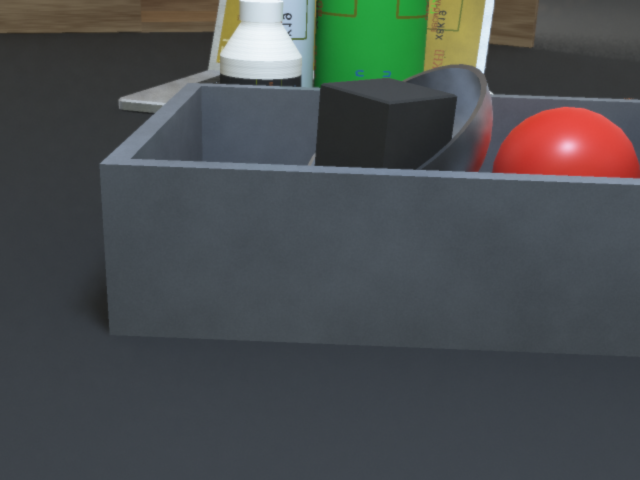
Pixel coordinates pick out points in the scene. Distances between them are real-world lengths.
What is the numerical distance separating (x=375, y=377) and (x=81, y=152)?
39.8 centimetres

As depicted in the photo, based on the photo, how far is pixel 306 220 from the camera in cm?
33.0

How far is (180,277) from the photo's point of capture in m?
0.340

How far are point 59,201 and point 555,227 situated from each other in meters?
0.324

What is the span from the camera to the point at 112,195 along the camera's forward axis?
328 millimetres

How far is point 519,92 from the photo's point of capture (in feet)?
3.205

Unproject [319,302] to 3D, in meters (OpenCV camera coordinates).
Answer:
(0.000, 0.026, 0.342)

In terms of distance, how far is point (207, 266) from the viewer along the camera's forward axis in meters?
0.338

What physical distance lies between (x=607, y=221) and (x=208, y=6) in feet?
4.923

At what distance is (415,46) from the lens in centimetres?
62.5

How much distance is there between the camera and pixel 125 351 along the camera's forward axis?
33.6 cm

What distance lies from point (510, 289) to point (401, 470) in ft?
0.341

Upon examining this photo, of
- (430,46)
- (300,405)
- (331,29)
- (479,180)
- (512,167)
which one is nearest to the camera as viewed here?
(300,405)

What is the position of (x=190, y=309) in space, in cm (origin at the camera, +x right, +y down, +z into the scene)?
(-5.4, 2.9, 34.4)

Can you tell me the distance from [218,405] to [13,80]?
75.1 cm

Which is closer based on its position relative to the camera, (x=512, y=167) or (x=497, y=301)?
(x=497, y=301)

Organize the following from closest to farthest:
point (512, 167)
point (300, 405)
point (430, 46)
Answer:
1. point (300, 405)
2. point (512, 167)
3. point (430, 46)

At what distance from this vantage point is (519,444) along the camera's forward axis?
0.282 metres

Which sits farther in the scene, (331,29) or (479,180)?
(331,29)

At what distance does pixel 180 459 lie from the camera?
268 millimetres

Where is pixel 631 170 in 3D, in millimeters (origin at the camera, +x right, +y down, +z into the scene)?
(161, -36, 424)

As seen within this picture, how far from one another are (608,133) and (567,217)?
4.63 inches
